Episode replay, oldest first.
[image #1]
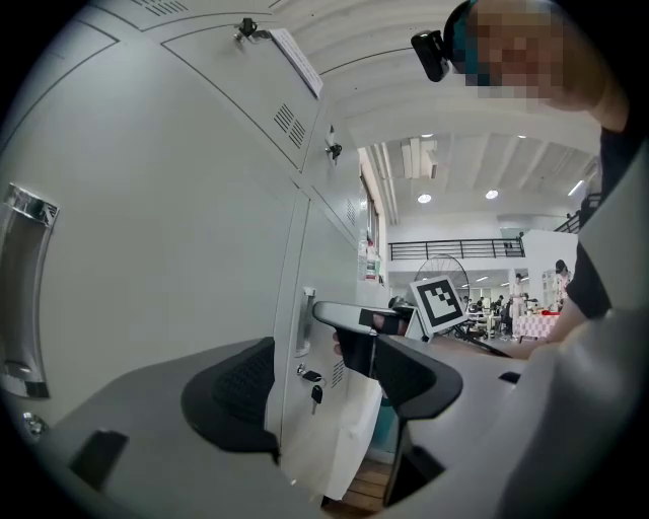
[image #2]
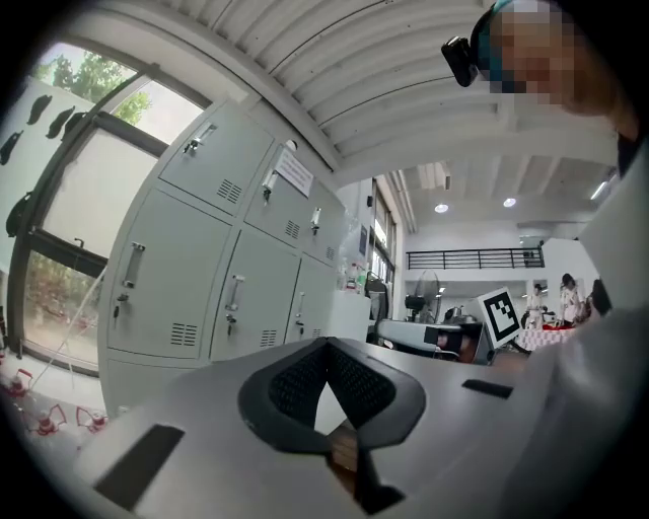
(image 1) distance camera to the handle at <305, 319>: 23 centimeters
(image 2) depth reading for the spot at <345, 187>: 202 centimeters
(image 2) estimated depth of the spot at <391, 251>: 531 centimeters
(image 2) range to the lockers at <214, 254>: 40 centimeters
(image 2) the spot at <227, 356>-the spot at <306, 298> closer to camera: The spot at <227, 356>
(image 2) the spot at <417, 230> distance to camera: 610 centimeters
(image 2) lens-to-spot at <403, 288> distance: 543 centimeters
